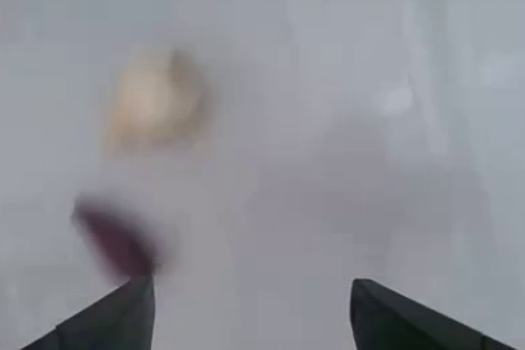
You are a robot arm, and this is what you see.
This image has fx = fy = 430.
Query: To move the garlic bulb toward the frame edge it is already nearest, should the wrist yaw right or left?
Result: Right
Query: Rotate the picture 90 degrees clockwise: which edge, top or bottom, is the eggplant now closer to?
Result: Top
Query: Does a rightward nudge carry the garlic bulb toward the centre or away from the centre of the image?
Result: Toward the centre
